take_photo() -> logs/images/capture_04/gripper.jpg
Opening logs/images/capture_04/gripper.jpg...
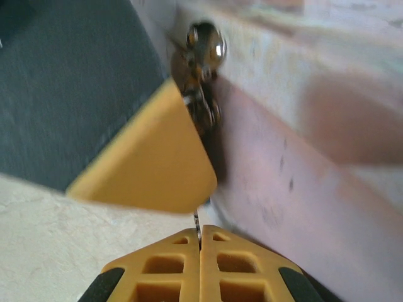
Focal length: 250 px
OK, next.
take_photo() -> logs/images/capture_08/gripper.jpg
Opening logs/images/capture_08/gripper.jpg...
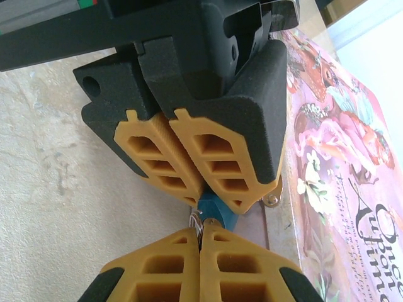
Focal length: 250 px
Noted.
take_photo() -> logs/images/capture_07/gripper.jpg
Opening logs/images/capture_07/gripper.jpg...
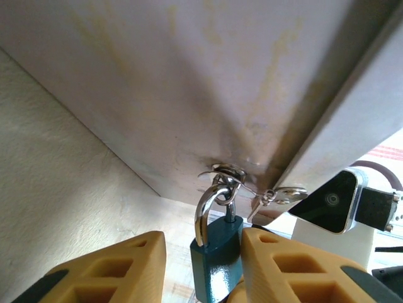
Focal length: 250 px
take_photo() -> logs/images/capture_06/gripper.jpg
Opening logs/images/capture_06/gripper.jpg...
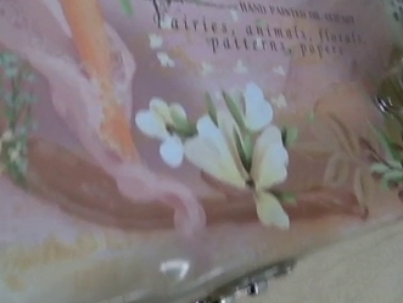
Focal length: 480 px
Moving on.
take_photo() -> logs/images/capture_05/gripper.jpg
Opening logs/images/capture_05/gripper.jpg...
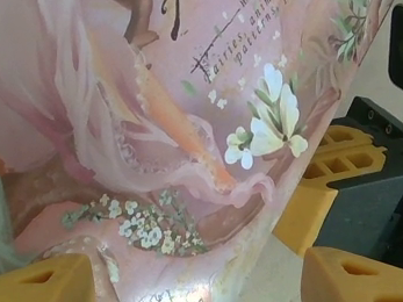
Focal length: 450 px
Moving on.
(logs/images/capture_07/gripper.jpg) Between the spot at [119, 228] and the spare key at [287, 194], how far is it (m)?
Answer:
0.096 m
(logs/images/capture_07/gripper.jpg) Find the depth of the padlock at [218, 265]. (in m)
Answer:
0.091 m
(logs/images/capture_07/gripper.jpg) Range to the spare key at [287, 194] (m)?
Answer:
0.087 m
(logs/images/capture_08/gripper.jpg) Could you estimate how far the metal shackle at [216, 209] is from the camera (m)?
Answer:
0.097 m
